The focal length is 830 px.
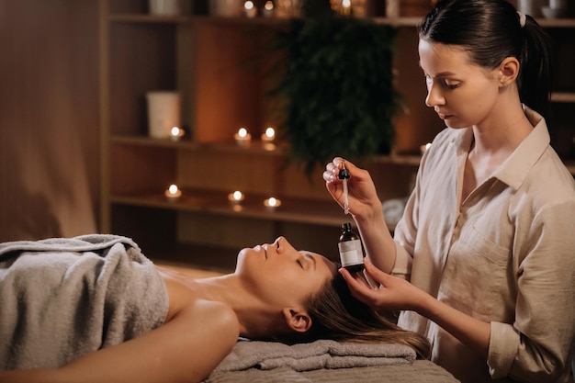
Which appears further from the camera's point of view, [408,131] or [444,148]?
[408,131]

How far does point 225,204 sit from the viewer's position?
3.96m

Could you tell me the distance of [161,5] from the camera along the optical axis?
156 inches

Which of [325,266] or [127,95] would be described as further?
[127,95]

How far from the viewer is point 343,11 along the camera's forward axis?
11.9ft

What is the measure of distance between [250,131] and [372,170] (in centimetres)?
67

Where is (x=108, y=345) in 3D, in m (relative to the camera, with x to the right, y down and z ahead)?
(-0.34, 0.29, 1.58)

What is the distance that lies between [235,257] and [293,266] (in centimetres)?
222

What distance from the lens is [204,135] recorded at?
396 centimetres

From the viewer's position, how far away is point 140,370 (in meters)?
1.50

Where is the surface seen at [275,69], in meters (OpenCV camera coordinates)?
(-0.05, -0.54, 3.68)

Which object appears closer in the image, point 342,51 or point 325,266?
point 325,266

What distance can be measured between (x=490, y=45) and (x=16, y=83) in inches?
109

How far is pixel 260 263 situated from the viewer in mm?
1928

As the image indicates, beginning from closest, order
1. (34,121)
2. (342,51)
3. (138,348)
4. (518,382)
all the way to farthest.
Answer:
(138,348) < (518,382) < (342,51) < (34,121)

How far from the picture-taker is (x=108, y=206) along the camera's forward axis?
4129mm

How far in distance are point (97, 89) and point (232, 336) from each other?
2.81 meters

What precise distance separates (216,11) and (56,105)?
3.08 feet

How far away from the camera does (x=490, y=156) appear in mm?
2002

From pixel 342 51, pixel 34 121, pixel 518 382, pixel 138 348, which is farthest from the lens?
pixel 34 121

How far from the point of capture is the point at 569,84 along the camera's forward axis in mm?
3506

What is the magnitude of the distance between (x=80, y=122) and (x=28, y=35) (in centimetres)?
49

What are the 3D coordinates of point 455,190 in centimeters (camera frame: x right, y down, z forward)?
(41, 0, 206)
